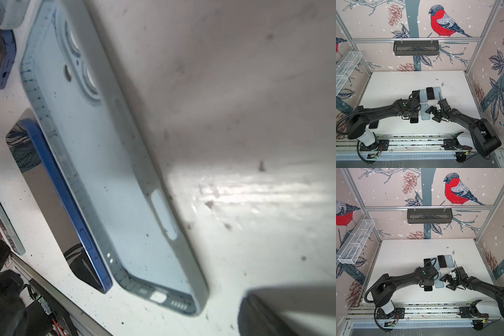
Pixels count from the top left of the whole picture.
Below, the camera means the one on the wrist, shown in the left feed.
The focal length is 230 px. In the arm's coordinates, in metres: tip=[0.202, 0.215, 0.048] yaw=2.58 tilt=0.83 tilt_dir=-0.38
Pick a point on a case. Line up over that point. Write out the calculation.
Case: pixel (112, 170)
Spot straight below the gripper: (174, 263)
Offset right in the picture: about -0.046 m
Offset up in the picture: about 0.026 m
Picture right, in the arm's axes = (cos(yaw), sin(yaw)) = (cos(2.58), sin(2.58)) = (-0.846, 0.533)
Picture up, in the arm's axes = (-sin(yaw), cos(yaw)) = (-0.533, -0.846)
Move = offset right * picture right + offset up * picture up = -0.046 * (-0.846, 0.533) + 0.026 * (-0.533, -0.846) = (0.025, -0.047) m
New position = tip + move = (0.202, 0.215) + (0.025, -0.047) = (0.227, 0.168) m
Length of the move = sqrt(0.025^2 + (-0.047)^2) = 0.053 m
Lined up to begin with (within 0.02 m)? 0.053 >= 0.02, so no
